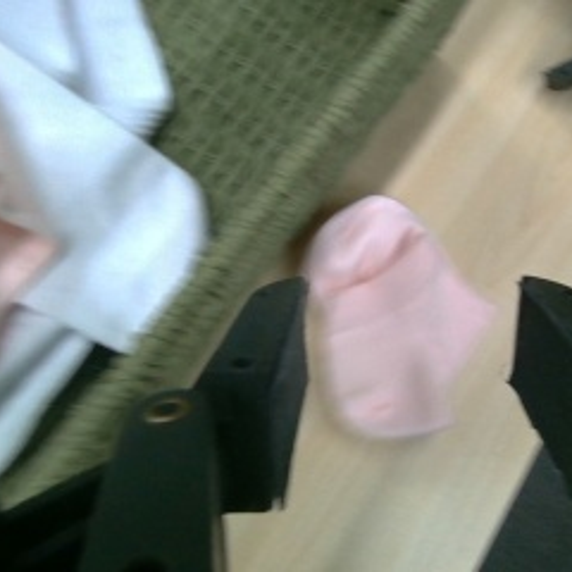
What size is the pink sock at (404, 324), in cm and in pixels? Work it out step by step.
True size ~ 12.0 cm
Edge pixels: (387, 199), (419, 435)
Size in the image = sqrt((419 - 387)**2 + (435 - 199)**2) = 238 px
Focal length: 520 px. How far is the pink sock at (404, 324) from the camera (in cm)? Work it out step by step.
Distance = focal length * true size / size in the image = 520 * 12.0 / 238 = 26.2 cm
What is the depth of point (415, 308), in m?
0.27
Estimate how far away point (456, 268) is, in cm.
28.1
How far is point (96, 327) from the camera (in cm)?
19.8
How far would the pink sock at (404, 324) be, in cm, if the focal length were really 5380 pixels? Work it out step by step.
Distance = focal length * true size / size in the image = 5380 * 12.0 / 238 = 271.3 cm
